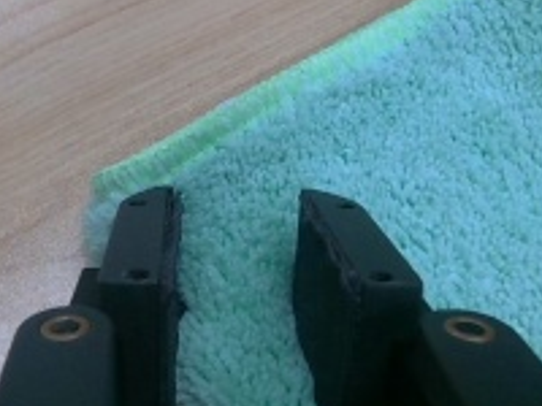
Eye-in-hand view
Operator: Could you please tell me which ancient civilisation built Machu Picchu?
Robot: Machu Picchu was built by the Inca in the 15th century.
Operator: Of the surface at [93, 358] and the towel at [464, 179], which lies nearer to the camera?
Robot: It looks like the surface at [93, 358] is nearer.
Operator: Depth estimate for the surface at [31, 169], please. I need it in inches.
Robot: Depth: 4.5 in.
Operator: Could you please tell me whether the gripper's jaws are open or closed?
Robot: They are open.
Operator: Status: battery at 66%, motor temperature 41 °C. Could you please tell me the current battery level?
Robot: 66%
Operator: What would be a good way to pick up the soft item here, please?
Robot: Pinch it gently near its corner or edge and lift it slowly.
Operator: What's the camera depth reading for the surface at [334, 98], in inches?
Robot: Its depth is about 5.0 in.
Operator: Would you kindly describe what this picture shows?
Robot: A dark two-jawed gripper is positioned over the corner of a fluffy turquoise cloth with a green edge, lying on a light wood-grain surface.
